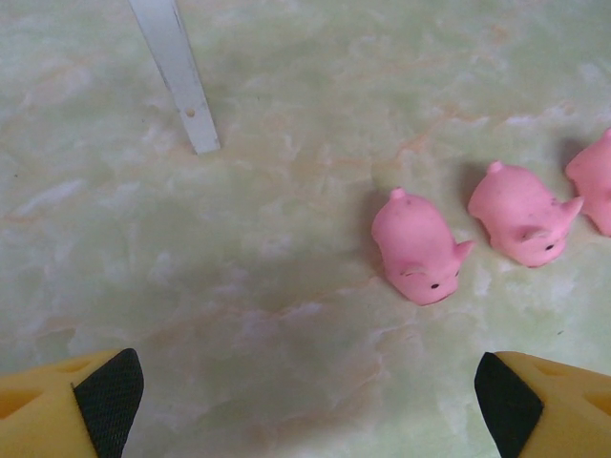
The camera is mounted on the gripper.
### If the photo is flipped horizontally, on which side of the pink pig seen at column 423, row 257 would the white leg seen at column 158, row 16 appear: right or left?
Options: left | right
right

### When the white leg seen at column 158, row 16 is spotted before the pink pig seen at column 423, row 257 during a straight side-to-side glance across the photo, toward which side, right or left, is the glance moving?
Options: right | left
right

